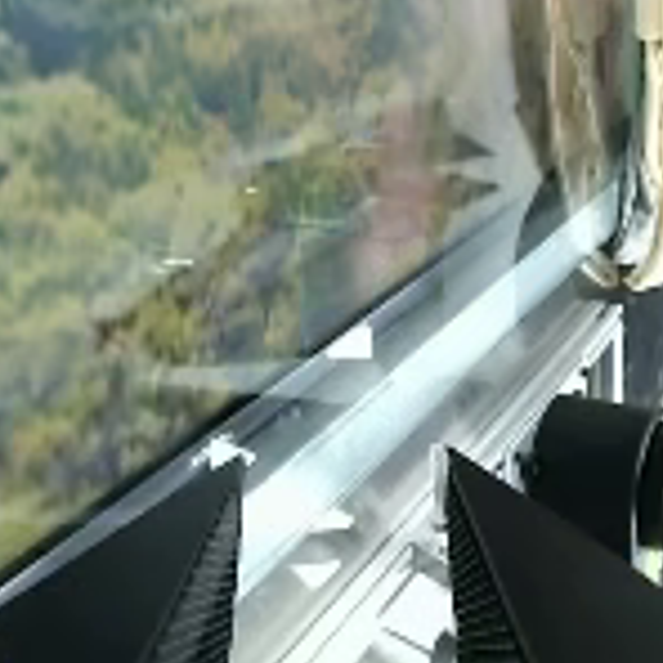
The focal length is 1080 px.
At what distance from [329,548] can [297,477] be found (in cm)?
5.4

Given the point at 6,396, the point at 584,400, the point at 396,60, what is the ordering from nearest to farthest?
1. the point at 6,396
2. the point at 396,60
3. the point at 584,400

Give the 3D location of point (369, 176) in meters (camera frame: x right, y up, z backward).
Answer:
(0.018, 0.074, -0.517)

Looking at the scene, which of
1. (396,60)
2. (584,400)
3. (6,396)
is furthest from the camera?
(584,400)

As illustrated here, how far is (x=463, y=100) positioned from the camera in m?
0.593

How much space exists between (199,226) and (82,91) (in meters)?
0.079

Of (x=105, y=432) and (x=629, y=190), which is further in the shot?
(x=629, y=190)

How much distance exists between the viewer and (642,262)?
0.891 meters

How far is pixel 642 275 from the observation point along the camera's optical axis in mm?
899

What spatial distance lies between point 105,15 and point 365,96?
0.580ft

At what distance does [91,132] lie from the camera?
35.2cm

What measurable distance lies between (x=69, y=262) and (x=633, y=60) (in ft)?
1.902

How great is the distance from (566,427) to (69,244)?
424mm

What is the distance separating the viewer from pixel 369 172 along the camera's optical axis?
0.516 m

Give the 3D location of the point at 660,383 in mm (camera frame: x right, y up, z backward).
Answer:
(327, -51, -1067)

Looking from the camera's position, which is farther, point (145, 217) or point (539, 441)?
point (539, 441)

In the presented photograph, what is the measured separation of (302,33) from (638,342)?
0.604 m

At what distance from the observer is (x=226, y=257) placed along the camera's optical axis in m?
0.427

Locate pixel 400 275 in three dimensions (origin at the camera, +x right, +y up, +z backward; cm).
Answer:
(3.6, 2.9, -56.2)

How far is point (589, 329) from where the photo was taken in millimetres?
817

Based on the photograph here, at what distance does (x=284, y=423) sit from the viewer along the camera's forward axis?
48.4cm

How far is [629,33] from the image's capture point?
0.795 meters

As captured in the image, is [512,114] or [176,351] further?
[512,114]
